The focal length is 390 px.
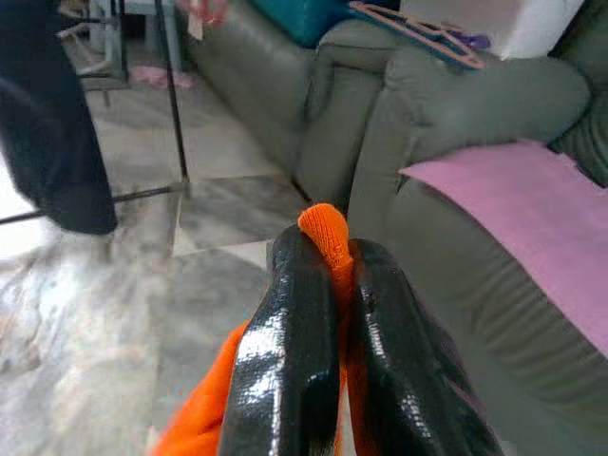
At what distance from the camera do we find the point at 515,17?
80.7cm

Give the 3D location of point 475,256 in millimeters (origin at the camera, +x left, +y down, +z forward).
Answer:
(-288, 49, 654)

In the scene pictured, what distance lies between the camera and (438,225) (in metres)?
0.709

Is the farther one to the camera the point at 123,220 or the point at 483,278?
the point at 123,220

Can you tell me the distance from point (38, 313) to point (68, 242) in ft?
0.681

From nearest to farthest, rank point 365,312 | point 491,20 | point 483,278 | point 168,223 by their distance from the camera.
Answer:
point 365,312 → point 483,278 → point 491,20 → point 168,223

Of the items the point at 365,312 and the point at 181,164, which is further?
the point at 181,164

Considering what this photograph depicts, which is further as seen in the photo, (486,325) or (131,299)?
(131,299)

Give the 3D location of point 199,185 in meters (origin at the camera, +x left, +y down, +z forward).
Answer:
(0.341, -0.134, 1.226)

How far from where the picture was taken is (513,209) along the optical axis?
0.667 metres

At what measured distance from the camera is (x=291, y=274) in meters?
0.070

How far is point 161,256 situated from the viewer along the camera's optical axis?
0.999 meters

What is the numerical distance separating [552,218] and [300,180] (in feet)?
2.373

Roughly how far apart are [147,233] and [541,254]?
36.10 inches

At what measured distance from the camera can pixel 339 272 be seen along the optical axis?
0.077 metres

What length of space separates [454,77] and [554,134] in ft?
1.278

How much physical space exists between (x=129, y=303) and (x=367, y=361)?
3.078 ft

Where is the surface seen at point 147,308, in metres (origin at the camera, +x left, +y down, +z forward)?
(0.365, 0.185, 0.887)

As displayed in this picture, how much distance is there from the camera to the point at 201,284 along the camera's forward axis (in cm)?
96.0

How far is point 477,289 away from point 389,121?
394mm

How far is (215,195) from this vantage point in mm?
1207

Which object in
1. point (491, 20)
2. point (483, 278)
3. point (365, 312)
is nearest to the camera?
point (365, 312)

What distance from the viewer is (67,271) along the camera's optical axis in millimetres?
918
